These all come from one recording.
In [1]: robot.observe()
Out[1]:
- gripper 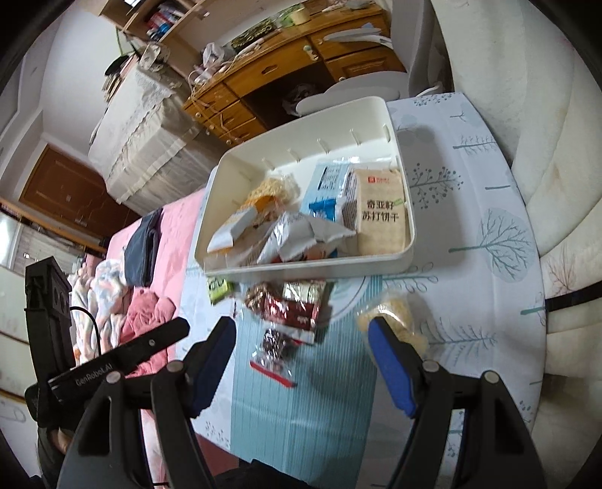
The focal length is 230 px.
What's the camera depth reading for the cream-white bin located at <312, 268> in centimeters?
24.3

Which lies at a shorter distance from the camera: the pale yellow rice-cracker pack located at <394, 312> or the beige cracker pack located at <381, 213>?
pale yellow rice-cracker pack

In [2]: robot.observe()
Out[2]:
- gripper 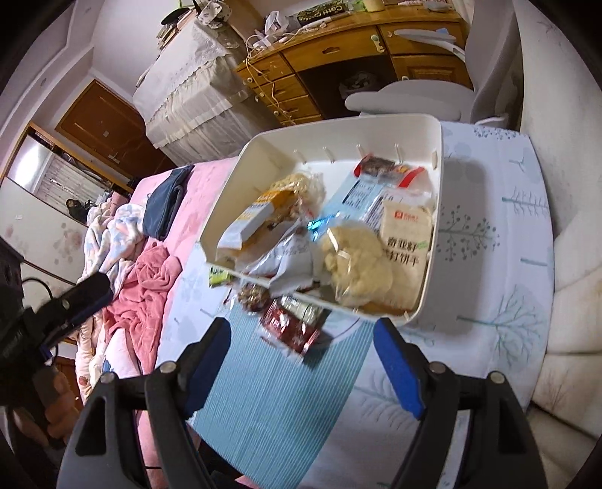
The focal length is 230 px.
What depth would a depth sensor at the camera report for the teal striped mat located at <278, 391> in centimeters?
27.8

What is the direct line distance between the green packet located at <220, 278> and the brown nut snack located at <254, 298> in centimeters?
10.3

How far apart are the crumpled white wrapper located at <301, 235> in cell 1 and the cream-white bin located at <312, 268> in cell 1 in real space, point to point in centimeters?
3.8

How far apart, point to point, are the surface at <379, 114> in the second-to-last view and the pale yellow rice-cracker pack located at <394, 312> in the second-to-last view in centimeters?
27.7

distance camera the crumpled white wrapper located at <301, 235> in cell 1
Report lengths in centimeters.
23.7

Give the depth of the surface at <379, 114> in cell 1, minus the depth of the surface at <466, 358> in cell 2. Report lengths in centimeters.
9.6

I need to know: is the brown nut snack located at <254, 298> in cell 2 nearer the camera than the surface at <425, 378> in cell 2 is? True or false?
false

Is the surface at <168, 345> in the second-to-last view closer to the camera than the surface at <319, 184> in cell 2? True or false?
true

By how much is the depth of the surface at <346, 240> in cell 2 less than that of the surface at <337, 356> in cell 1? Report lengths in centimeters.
5.5

